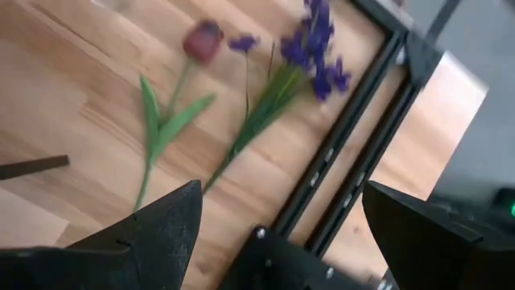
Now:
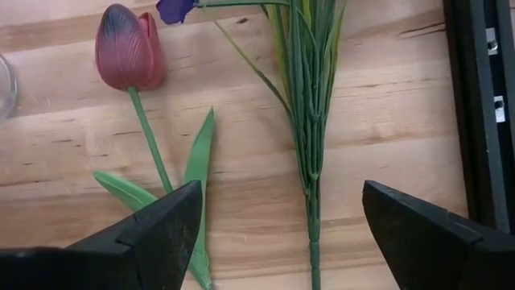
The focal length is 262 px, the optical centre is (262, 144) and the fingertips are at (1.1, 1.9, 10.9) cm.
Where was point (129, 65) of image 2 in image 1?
[202, 49]
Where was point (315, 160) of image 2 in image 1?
[240, 147]
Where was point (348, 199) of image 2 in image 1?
[240, 173]
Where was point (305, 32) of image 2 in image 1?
[276, 98]
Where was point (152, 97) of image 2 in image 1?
[196, 67]
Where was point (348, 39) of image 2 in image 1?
[290, 113]
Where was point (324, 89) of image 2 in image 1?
[265, 123]
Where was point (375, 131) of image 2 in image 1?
[271, 155]
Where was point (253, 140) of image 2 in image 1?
[220, 119]
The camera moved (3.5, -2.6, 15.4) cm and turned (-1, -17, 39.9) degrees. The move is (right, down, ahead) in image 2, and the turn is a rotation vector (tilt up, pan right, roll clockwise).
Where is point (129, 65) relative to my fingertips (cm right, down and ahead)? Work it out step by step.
In image 1: (202, 49)
Lens distortion: small
With the camera's turn undone = (202, 49) rotated by (1, 17, -39.9) degrees = (229, 82)
Shift in x = 229 - 129 = 100 px
Pixels from centre = 229 - 262 = -33 px
Depth = (focal length * move right - pixels from centre * move ahead) / shift = (262 * 3.5 - (-33) * 15.4) / 100 = (917 - (-508.2)) / 100 = 1425.2 / 100 = 14.3 cm
Right of the camera = (x - centre x) * depth / focal length = (129 - 262) * 14.3 / 262 = -7.3 cm
Down from the camera = (y - centre y) * depth / focal length = (65 - 144) * 14.3 / 262 = -4.3 cm
Offset = (right, down, depth) - fingertips = (-7.3, -4.3, 14.3) - (1.1, 1.9, 10.9) = (-8.4, -6.2, 3.4) cm
Between the fingers? no
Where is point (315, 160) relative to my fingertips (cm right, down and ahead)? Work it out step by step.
In image 1: (240, 147)
Lens distortion: small
With the camera's turn undone = (240, 147) rotated by (1, 17, -39.9) degrees = (318, 130)
Shift in y = 130 - 160 = -30 px
Pixels from centre = 130 - 144 = -14 px
Depth = (focal length * move down - pixels from centre * move ahead) / shift = (262 * (-2.6) - (-14) * 15.4) / (-30) = (-681.2 - (-215.6)) / (-30) = -465.6 / (-30) = 15.5 cm
Right of the camera = (x - centre x) * depth / focal length = (315 - 262) * 15.5 / 262 = 3.1 cm
Down from the camera = (y - centre y) * depth / focal length = (160 - 144) * 15.5 / 262 = 0.9 cm
Offset = (right, down, depth) - fingertips = (3.1, 0.9, 15.5) - (1.1, 1.9, 10.9) = (2.0, -1.0, 4.6) cm
Between the fingers? no
